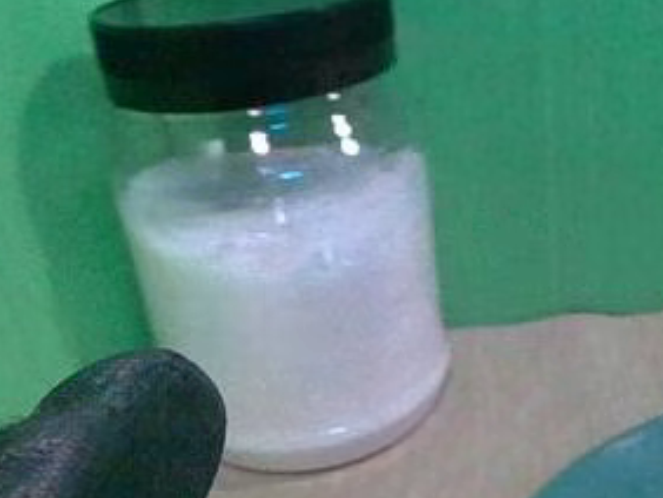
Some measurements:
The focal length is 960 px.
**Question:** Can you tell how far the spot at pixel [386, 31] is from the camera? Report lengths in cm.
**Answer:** 31.1

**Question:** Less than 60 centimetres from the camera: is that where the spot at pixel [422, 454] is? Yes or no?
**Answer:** yes

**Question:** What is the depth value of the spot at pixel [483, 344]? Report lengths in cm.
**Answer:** 39.8

